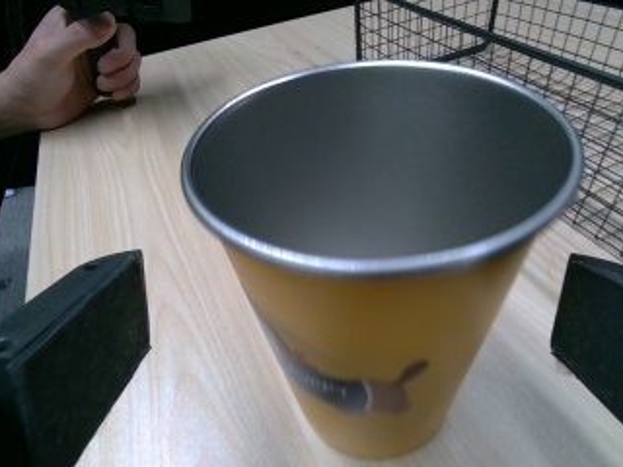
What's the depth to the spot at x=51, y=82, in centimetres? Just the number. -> 32.8
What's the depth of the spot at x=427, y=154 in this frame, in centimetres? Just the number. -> 13.4
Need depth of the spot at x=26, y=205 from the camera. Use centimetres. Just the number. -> 149.6
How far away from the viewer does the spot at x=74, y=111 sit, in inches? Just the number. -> 14.7
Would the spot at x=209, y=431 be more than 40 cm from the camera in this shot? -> no
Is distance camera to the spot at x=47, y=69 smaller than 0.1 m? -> no
